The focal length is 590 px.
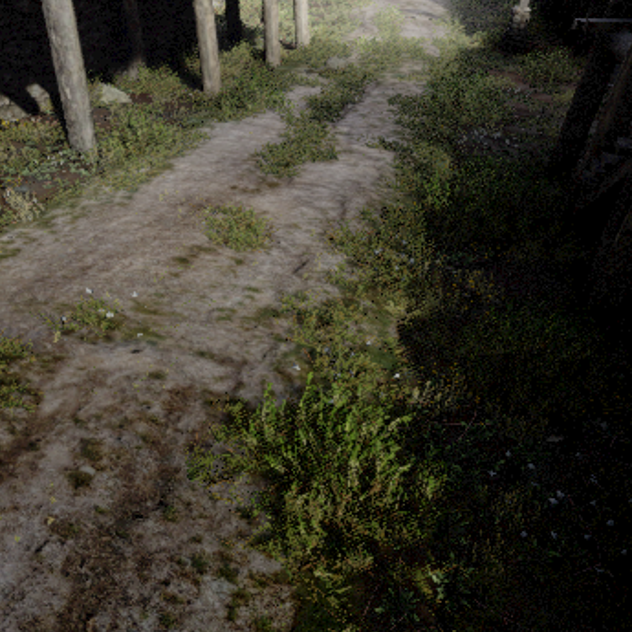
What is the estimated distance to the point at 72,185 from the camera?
328 inches

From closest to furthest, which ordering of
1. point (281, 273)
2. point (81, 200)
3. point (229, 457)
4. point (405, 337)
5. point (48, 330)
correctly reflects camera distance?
point (229, 457) → point (48, 330) → point (405, 337) → point (281, 273) → point (81, 200)

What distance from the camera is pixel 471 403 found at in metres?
4.94

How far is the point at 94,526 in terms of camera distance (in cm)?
337

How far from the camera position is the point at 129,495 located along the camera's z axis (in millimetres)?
3591

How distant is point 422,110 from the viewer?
13.1m

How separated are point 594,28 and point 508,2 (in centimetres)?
2493

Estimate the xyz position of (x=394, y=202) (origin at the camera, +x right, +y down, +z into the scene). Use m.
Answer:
(1.10, -1.53, 8.47)

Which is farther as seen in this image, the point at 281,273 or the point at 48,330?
the point at 281,273

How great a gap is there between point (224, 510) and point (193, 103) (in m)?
11.6

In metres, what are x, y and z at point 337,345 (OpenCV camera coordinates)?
(0.19, 0.28, 5.09)

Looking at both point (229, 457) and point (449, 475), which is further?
point (449, 475)

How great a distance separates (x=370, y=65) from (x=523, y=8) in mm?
7166

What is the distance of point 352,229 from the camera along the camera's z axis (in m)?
7.53

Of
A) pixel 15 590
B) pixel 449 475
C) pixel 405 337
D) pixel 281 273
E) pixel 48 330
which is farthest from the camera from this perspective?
pixel 281 273

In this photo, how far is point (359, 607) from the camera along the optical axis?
3.22m

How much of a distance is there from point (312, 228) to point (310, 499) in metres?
4.52

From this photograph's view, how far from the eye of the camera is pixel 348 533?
3547mm

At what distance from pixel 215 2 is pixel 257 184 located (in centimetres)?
2099

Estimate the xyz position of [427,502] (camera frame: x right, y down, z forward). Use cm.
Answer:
(70, 119, 356)

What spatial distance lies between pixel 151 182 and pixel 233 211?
4.80 ft

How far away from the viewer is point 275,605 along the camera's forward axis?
3.07 meters
